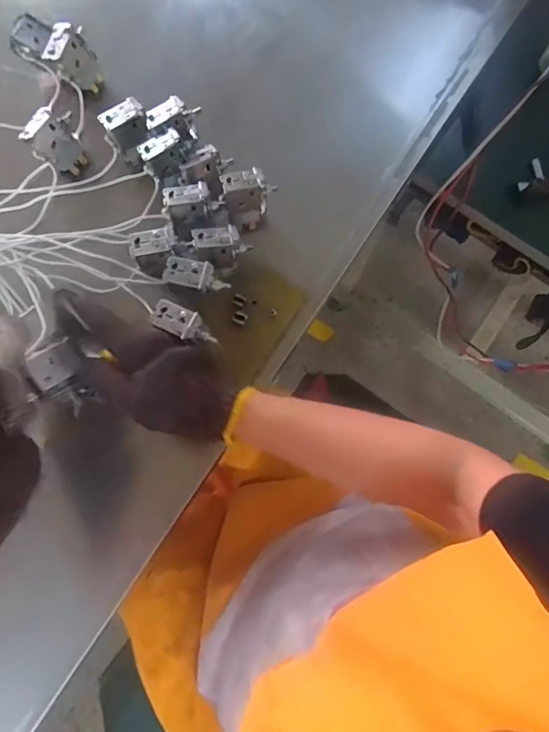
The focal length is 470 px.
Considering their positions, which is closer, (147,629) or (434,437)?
(434,437)

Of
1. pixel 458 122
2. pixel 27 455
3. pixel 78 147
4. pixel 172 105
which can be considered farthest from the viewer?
pixel 458 122

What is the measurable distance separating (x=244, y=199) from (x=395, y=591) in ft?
1.09

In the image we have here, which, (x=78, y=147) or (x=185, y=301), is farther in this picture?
(x=78, y=147)

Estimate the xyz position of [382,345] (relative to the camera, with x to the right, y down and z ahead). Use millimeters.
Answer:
(301, -58, 1288)

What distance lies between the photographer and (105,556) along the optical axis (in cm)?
56.6

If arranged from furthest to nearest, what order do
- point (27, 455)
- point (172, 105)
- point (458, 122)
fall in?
point (458, 122), point (172, 105), point (27, 455)

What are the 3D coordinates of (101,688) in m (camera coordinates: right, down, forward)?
(-0.174, 0.326, 0.524)

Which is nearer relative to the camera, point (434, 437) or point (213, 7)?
point (434, 437)

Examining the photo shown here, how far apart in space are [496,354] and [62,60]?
52.43 inches

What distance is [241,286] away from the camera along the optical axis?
17.33 inches

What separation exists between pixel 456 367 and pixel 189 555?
0.86 meters

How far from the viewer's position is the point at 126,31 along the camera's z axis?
0.51 metres

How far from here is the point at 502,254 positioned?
2.276 ft

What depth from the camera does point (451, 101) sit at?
0.49 metres

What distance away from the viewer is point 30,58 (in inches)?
18.40

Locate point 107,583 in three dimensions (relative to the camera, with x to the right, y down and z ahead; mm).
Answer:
(-185, 241, 565)

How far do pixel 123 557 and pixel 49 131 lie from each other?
0.46 m

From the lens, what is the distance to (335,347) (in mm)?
1323

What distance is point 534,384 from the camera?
1.31 m

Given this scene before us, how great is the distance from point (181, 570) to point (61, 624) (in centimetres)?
14.7

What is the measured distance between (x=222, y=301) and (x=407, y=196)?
17.26 inches

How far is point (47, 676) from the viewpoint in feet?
1.68
